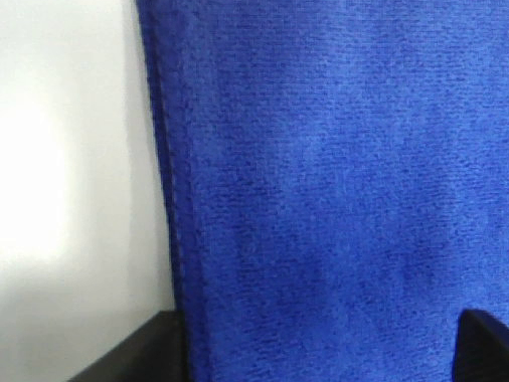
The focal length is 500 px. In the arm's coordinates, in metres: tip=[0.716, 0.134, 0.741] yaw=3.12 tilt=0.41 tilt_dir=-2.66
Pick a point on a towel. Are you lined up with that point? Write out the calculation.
Towel: pixel (382, 198)
Spot straight below the gripper: (303, 329)
Offset right in the picture: about 0.024 m
Offset up in the picture: about 0.035 m
Picture right, in the arm's axes = (cos(yaw), sin(yaw)) = (cos(3.12), sin(3.12)) = (-1.000, 0.022)
Picture up, in the arm's axes = (-sin(yaw), cos(yaw)) = (-0.022, -1.000)
Move = offset right * picture right + offset up * picture up = 0.024 * (-1.000, 0.022) + 0.035 * (-0.022, -1.000) = (-0.025, -0.034) m
Goal = tip + move = (0.716, 0.134) + (-0.025, -0.034) = (0.691, 0.100) m
Length of the move = sqrt((-0.025)^2 + (-0.034)^2) = 0.042 m
Lined up (within 0.02 m)? 0.042 >= 0.02, so no
